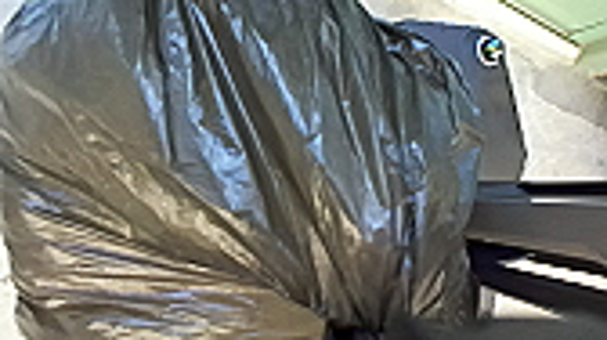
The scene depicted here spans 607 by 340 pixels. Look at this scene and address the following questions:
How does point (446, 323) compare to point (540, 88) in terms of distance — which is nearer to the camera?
point (446, 323)

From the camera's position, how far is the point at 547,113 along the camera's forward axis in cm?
105.0

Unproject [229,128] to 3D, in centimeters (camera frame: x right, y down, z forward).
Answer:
(-3.0, -1.7, 13.1)

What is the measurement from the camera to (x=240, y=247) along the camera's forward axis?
0.128m

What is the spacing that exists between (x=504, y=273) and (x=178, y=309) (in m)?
0.204

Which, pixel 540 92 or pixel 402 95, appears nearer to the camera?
pixel 402 95

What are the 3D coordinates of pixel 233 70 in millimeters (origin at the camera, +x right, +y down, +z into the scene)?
(-29, -41, 134)

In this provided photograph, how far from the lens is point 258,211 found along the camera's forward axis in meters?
0.128

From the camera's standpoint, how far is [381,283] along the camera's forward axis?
127 millimetres

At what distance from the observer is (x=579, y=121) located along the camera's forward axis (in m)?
1.103

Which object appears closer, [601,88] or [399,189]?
[399,189]

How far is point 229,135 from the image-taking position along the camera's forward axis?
13.1 centimetres

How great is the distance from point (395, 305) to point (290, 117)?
0.085 m

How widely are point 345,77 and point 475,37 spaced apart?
58.4cm

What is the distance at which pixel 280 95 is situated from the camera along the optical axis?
0.132 meters

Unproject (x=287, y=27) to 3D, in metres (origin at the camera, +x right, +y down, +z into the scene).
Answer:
(-0.007, -0.059, 0.136)

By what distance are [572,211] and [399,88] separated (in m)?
0.122

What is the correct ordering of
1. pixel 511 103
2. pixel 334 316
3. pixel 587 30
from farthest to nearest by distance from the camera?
pixel 587 30 > pixel 511 103 > pixel 334 316

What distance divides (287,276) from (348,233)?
29 mm

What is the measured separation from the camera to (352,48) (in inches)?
5.53

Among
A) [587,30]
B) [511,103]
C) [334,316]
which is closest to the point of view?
[334,316]

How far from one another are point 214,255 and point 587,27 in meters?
1.367

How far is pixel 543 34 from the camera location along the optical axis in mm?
1036
